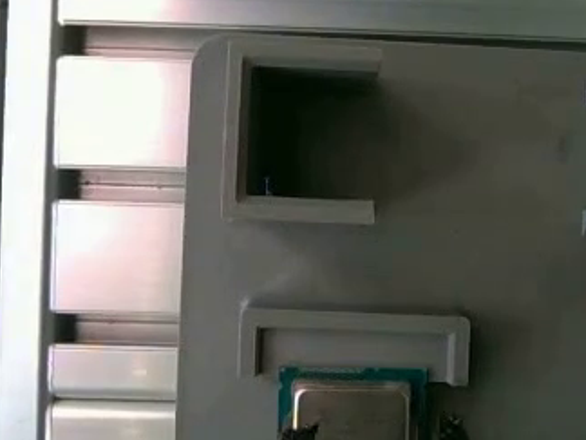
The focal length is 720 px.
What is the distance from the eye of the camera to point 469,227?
0.19 m

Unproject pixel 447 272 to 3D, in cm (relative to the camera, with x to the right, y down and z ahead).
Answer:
(4.2, 1.4, 19.3)

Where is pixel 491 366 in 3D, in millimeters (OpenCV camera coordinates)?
(54, 40, 194)

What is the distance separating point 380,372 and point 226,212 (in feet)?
0.20

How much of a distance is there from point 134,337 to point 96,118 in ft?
0.20

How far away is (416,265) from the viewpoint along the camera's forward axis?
0.633 feet

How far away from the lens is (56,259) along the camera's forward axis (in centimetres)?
20.2

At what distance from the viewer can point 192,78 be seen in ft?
0.64

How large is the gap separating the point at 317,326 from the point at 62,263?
7.4 cm

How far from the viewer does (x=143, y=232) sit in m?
0.20

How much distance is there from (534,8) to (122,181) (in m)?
0.13

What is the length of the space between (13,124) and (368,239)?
0.338 feet

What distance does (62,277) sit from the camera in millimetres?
203

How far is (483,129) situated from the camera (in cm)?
19.1

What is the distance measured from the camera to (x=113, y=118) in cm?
20.0

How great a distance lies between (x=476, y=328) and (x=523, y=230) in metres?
0.03

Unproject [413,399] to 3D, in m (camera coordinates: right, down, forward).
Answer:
(0.031, 0.045, 0.183)

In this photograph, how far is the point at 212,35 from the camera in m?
0.20
